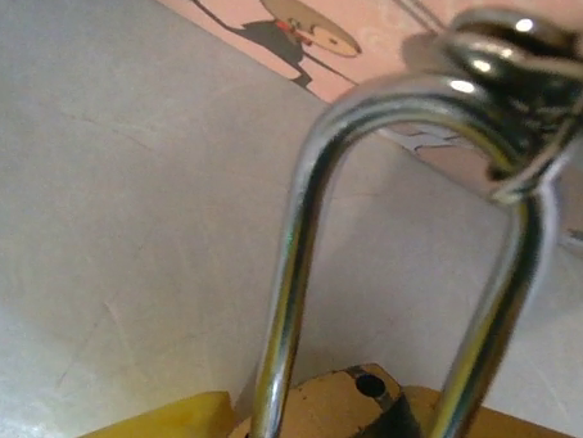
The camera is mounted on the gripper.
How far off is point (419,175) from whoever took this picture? 0.095 m
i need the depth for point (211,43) 0.088 m
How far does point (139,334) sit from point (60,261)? 0.019 m
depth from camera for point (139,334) 0.090 m
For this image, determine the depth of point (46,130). 0.086 m
